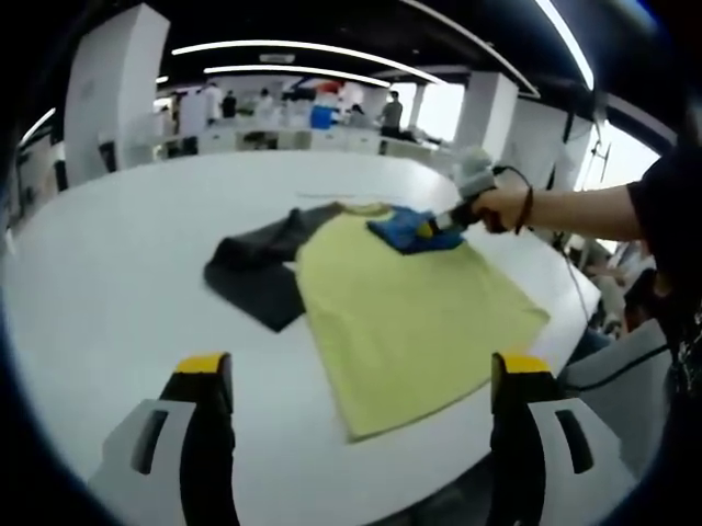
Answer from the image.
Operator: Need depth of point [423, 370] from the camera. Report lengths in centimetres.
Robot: Measured from the camera, point [423, 370] is 21.5cm away.
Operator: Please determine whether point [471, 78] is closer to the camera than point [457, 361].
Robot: No.
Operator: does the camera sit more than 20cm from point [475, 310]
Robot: Yes.
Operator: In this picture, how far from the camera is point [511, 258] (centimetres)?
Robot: From the lens, point [511, 258] is about 46.7cm away.
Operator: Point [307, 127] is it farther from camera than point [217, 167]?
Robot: Yes.
